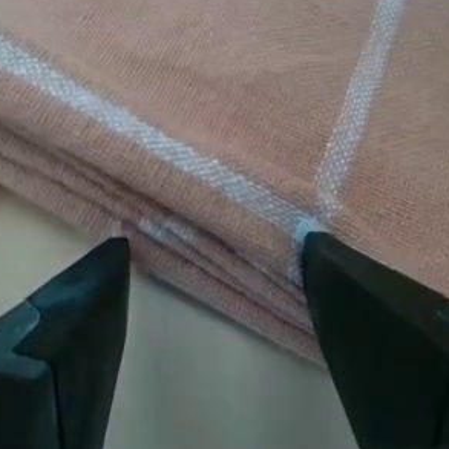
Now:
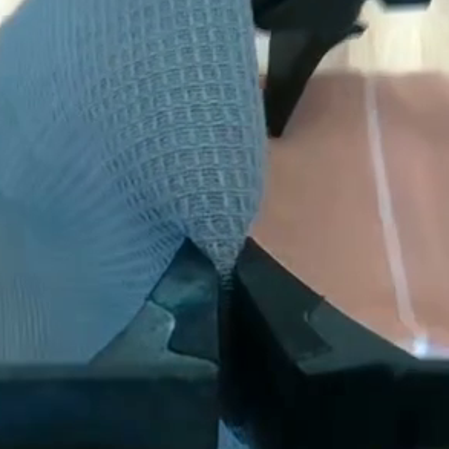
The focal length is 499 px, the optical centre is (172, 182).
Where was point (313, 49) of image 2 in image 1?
out of view
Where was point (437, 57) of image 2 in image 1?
out of view
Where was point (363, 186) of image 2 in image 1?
out of view
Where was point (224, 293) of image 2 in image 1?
on the gripper
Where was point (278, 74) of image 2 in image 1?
out of view
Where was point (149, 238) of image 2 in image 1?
moved
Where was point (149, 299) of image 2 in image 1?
on the gripper
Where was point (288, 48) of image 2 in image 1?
out of view
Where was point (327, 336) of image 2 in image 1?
on the gripper
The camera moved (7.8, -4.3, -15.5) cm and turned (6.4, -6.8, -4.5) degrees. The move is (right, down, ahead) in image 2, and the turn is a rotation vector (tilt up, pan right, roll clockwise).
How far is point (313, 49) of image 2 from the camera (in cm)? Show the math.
Same point in image 1: out of view, so can't triangulate
Depth by eye: about 26.4 cm
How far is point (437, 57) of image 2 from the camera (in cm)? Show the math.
Same point in image 1: out of view, so can't triangulate
Depth by eye: about 32.9 cm
